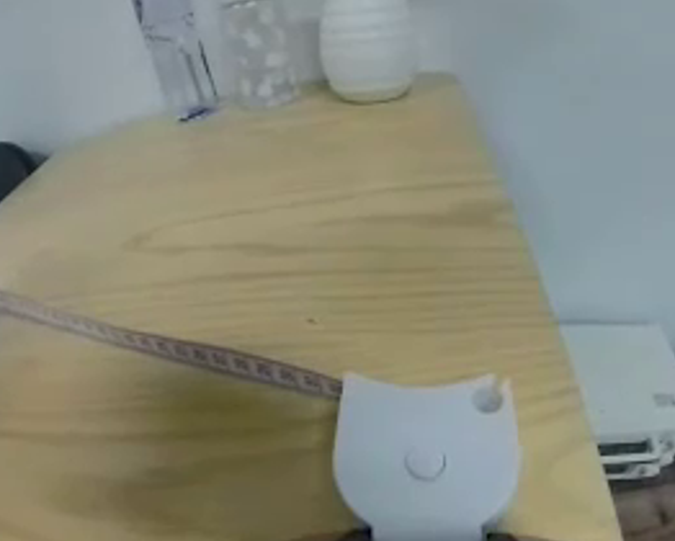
<question>What depth would a depth sensor at the camera report for the point at (364, 480)? Reply in plain English.</question>
<answer>Its depth is about 10.1cm.</answer>
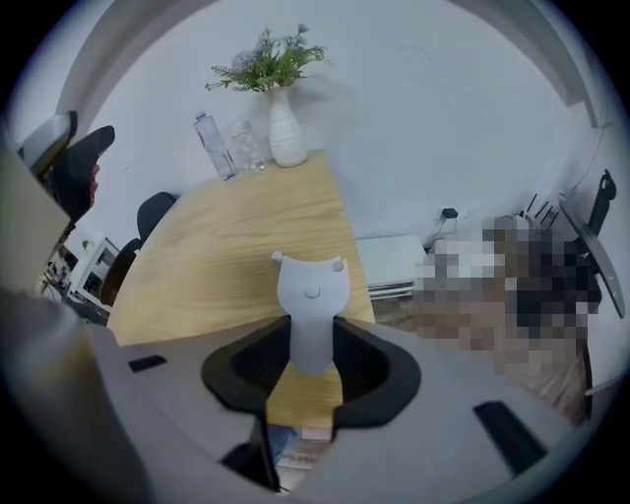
<question>What depth would a depth sensor at the camera report for the tape measure at (309, 294)? Reply in plain English.</question>
<answer>Its depth is about 11.3cm.</answer>
